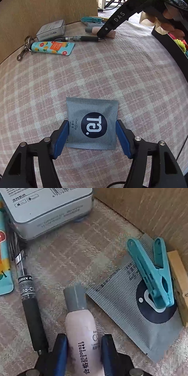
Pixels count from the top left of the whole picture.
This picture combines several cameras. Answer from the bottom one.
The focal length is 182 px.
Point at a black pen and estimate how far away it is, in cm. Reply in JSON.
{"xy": [32, 308], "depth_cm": 12.5}
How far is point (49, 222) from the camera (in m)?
0.125
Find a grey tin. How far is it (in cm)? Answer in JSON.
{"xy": [45, 196], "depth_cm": 11.8}
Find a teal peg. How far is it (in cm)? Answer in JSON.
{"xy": [154, 272], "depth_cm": 11.9}
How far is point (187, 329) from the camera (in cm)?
12.5
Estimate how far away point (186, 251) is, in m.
0.120
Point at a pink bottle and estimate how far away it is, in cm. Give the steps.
Pixel: (86, 349)
Edges: (68, 341), (98, 335)
Size in pixels = √((98 - 68)² + (341 - 335)²) = 31 px
Actual size ≈ 1.9 cm
Distance from the camera = focal length · actual size / size in pixels = 182 · 1.9 / 31 = 11.2 cm
